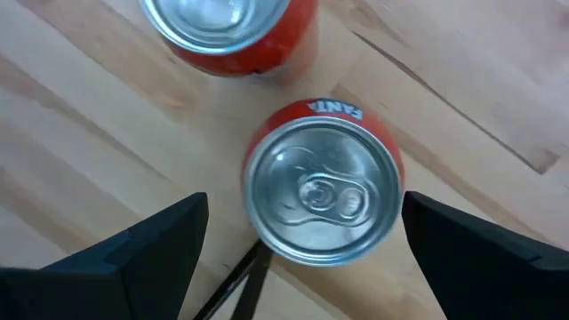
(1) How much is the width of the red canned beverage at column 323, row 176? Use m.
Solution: 0.055 m
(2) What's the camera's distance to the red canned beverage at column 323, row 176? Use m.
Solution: 0.097 m
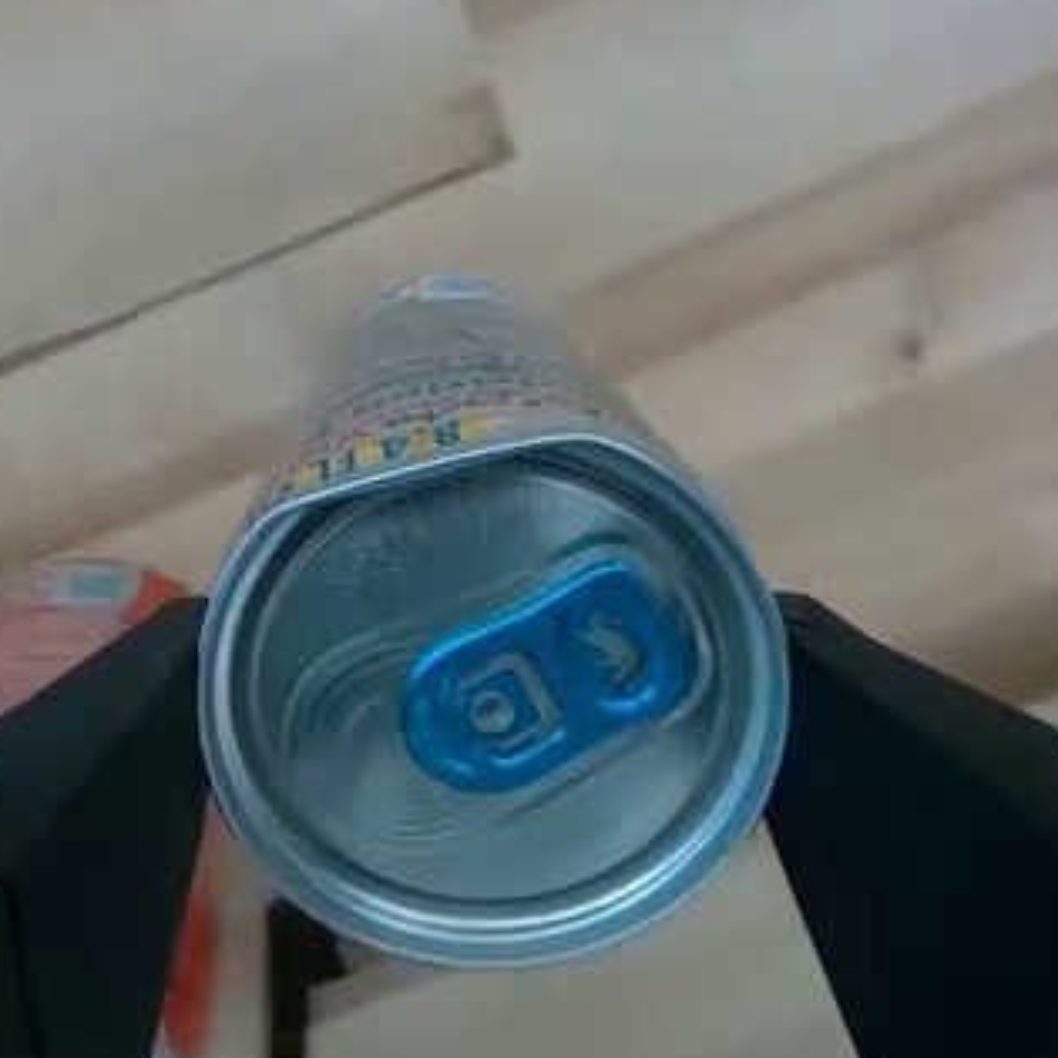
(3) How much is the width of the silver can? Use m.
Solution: 0.050 m
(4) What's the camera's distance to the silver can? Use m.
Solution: 0.096 m
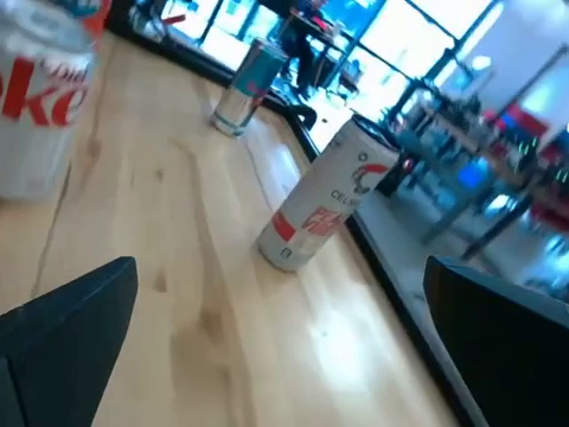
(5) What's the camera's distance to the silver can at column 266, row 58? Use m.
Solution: 0.520 m
